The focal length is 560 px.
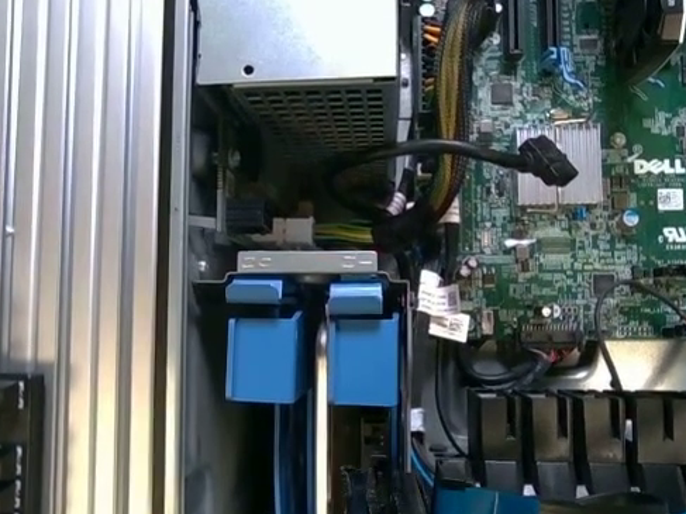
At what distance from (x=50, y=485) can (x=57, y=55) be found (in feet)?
0.909

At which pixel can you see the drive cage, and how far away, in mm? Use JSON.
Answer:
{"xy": [306, 261], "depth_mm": 174}

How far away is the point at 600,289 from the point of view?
0.978ft

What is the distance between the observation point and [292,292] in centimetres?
17.9

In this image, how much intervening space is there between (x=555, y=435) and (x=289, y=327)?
0.124 m

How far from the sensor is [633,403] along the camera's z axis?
0.221 m

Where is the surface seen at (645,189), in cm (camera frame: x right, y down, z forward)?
(16.4, -3.7, 30.1)

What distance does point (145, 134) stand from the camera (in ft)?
1.168

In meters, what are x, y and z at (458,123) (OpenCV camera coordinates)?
(0.048, -0.056, 0.235)

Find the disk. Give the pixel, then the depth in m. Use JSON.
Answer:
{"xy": [364, 356], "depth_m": 0.169}

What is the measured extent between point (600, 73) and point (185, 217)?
254 mm

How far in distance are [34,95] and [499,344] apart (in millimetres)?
335

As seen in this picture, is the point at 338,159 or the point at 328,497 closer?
the point at 328,497

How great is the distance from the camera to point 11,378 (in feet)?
1.062

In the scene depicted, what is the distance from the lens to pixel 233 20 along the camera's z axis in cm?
17.5

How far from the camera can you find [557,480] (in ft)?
0.710

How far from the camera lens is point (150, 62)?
1.185 ft

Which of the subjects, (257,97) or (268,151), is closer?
(257,97)

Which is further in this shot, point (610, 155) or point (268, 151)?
point (610, 155)
